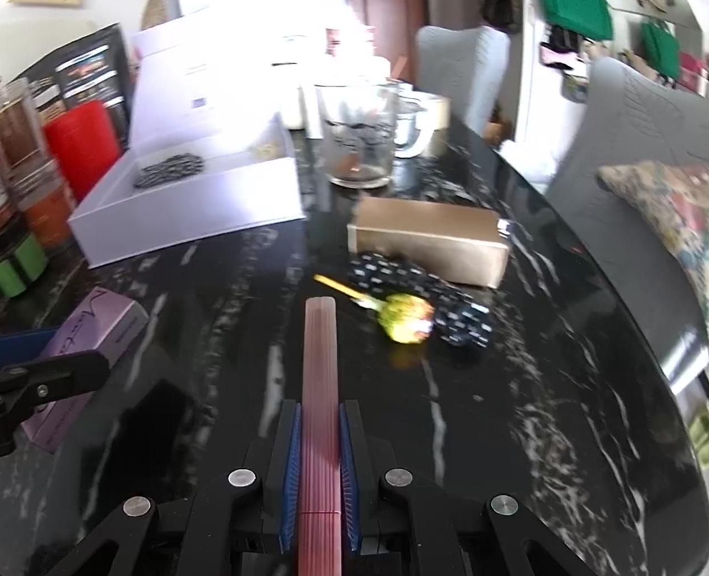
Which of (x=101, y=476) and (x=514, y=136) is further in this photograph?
(x=514, y=136)

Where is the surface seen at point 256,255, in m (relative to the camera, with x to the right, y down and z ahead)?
(-0.077, -0.027, 0.267)

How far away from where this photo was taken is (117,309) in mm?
141

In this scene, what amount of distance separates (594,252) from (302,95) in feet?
1.590

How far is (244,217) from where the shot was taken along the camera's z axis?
11.47 inches

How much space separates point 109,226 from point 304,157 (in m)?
0.255

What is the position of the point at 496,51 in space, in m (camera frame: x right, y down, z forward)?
(0.276, -0.444, 0.498)

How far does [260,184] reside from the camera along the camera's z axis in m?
0.276

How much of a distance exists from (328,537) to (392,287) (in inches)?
5.90

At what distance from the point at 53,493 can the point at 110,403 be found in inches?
2.82

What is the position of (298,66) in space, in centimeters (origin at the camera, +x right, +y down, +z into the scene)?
(-7.5, -34.0, 44.5)

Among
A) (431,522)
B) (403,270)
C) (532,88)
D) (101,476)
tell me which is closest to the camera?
(431,522)

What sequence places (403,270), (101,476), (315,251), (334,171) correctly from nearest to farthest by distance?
(101,476)
(403,270)
(315,251)
(334,171)

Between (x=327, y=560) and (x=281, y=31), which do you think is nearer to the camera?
(x=327, y=560)

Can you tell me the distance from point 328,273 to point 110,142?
1.214 feet

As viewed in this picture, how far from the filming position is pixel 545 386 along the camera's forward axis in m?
0.170

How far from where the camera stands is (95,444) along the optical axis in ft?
0.467

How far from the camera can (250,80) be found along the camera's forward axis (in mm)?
429

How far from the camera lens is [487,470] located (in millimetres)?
138

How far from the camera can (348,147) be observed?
0.309 meters

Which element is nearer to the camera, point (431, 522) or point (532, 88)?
point (431, 522)

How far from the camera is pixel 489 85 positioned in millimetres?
555

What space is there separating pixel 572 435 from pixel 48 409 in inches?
10.19
